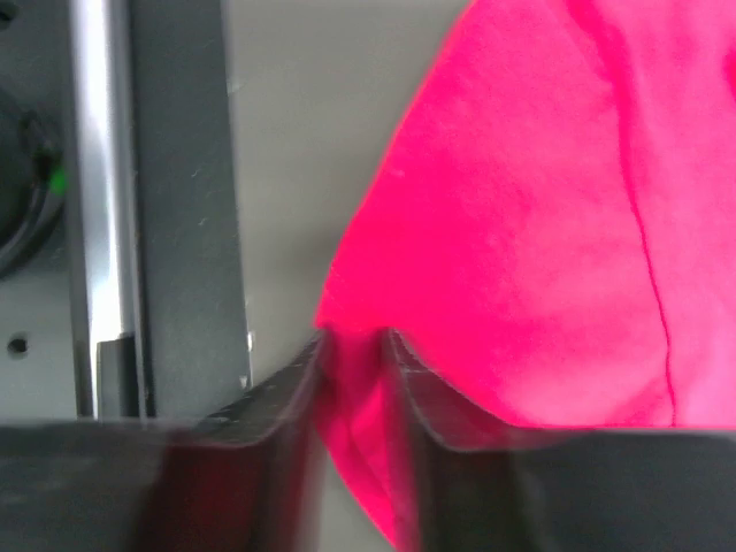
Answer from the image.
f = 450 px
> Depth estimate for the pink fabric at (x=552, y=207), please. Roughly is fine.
17 centimetres
